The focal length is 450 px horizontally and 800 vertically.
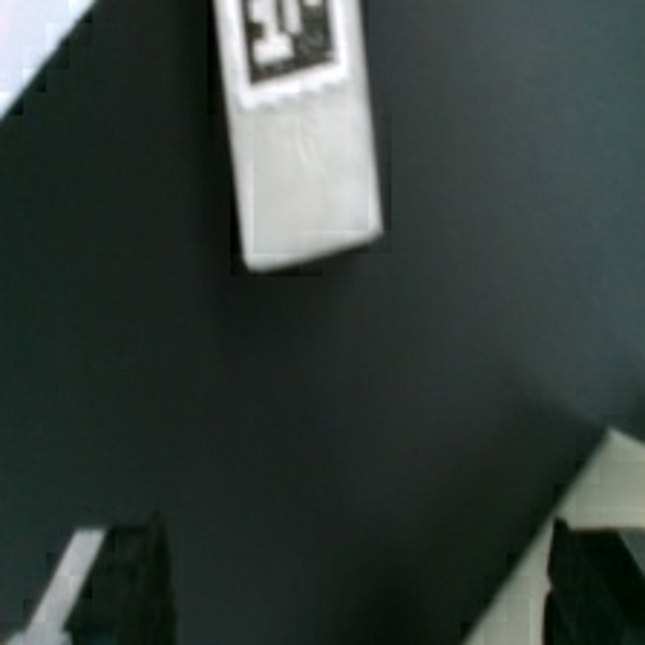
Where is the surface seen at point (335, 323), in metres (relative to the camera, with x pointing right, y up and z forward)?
(0.003, -0.001, 0.137)

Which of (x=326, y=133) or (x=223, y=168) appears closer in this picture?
(x=326, y=133)

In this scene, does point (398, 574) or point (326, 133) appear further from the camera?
point (398, 574)

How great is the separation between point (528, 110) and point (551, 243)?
0.02 metres

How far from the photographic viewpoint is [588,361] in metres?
0.14

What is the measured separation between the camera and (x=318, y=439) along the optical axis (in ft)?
0.45

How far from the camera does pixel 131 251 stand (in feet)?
0.44

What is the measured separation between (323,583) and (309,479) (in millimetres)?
18

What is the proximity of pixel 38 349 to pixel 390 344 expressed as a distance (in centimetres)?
10.4

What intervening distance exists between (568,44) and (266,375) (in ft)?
0.35

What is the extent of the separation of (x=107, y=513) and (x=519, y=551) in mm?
125

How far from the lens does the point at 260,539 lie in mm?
137

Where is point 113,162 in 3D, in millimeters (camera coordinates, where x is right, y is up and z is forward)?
(-63, 26, 134)

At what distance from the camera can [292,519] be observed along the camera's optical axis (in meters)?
0.14

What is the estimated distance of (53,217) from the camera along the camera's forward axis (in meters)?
0.13

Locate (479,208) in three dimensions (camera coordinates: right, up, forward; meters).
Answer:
(0.046, 0.019, 0.139)

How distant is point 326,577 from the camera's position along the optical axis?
137 millimetres

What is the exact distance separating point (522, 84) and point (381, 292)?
5.6cm

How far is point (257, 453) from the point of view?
13.7 cm

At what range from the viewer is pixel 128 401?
0.443 ft
